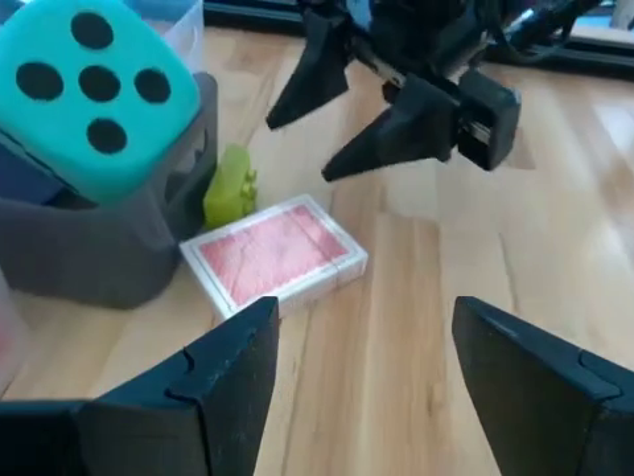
Of the spot at pixel x=197, y=353 and the spot at pixel x=451, y=117, the one farther from the camera is the spot at pixel x=451, y=117.
The nearer to the camera, of the pack at x=275, y=255 and the spot at pixel x=587, y=374, is the spot at pixel x=587, y=374.
The spot at pixel x=172, y=274 has a depth from the camera of 10.1 inches.
The spot at pixel x=481, y=434 has a depth from the camera of 8.0 inches.
Measured from the camera, the spot at pixel x=270, y=185 is 12.7 inches away.
The distance from the camera to the spot at pixel x=379, y=161 is 10.2 inches.
Measured in 3D, the distance from the pack at x=275, y=255 to the spot at pixel x=587, y=374 is 7.8 inches.
